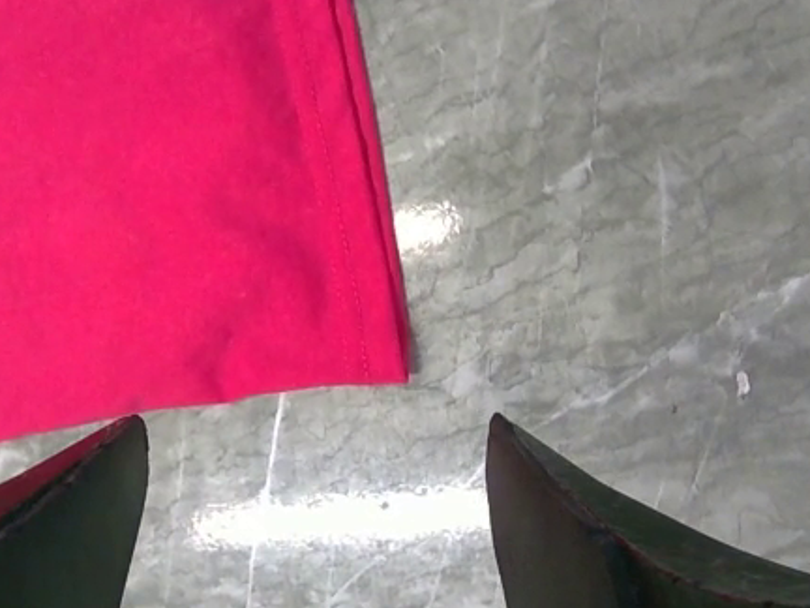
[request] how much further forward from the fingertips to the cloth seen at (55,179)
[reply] 17.2 centimetres
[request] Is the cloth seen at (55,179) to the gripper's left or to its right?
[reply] Left
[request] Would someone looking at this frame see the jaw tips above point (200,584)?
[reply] Yes
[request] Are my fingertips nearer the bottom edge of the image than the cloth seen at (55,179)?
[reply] Yes
